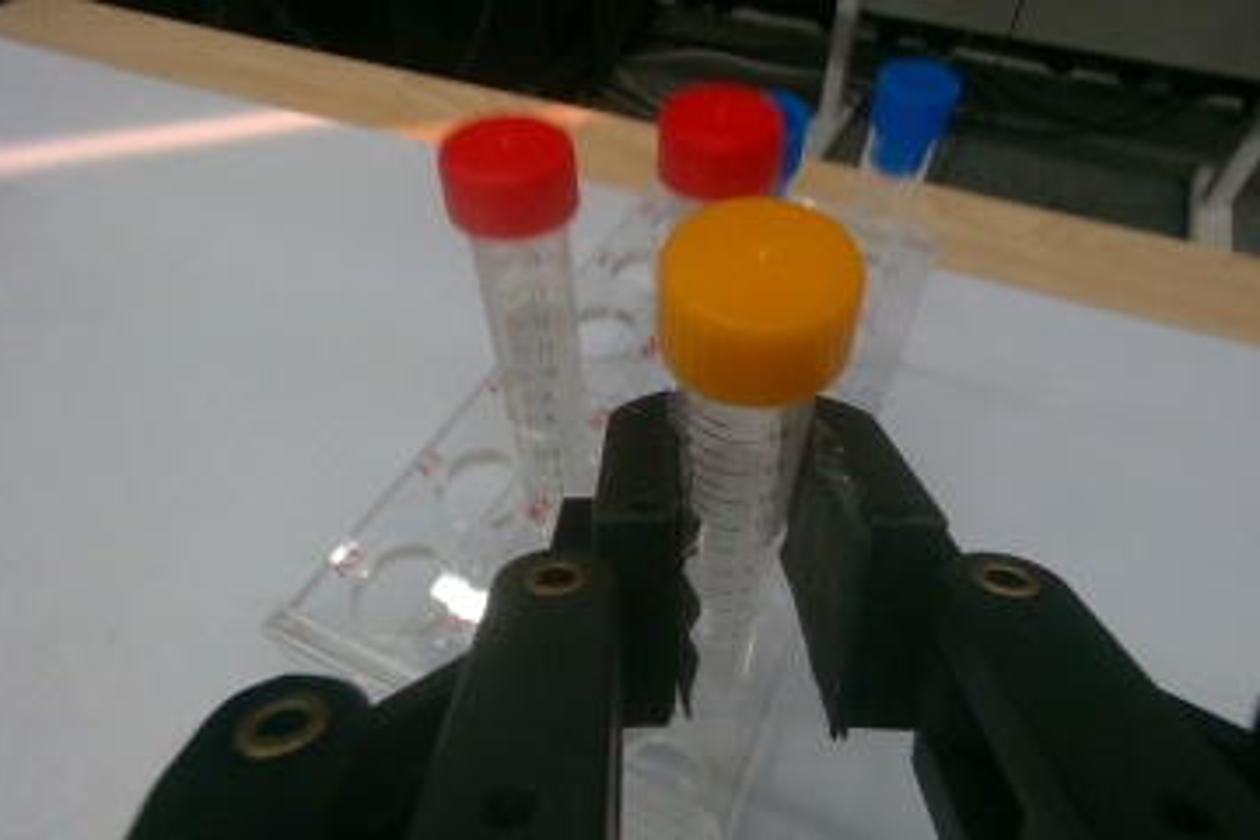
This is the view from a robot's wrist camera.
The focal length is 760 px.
Query: Reading the objects left to right like words in a sentence, does the red cap at <509, 176> come before or after the blue cap at <915, 96>? Answer in JSON.
Result: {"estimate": "before"}
Query: Would a camera move just long enough to touch the orange-capped tube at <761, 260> be too short to touch the blue cap at <915, 96>? Answer in JSON.
Result: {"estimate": "yes"}
Query: If pixel rows were numbered from the bottom of the photo upward, which of the orange-capped tube or the blue cap at <915, 96> would sit on a lower-numbered row? Answer in JSON.
Result: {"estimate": "the orange-capped tube"}
Query: Left or right: which direction should I push the blue cap at <915, 96> to close its gap with the photo's centre line? Answer in JSON.
Result: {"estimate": "left"}
Query: To move the view from the orange-capped tube over to the red cap at <509, 176>, should the camera pan left or right? Answer in JSON.
Result: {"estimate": "left"}
